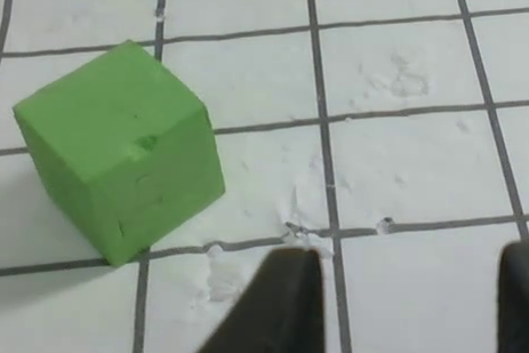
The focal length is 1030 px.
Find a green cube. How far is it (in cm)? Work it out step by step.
Pixel: (113, 122)
Edge pixels: (73, 72), (178, 226)
Span in pixels = √((178 − 73)² + (226 − 72)²) = 186 px
Real span ≈ 4.6 cm
Distance = focal length × real span ÷ span in pixels = 1030 × 4.6 ÷ 186 = 25.5 cm
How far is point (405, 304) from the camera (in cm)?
24.5
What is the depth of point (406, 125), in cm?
28.7
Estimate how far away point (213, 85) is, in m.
0.301
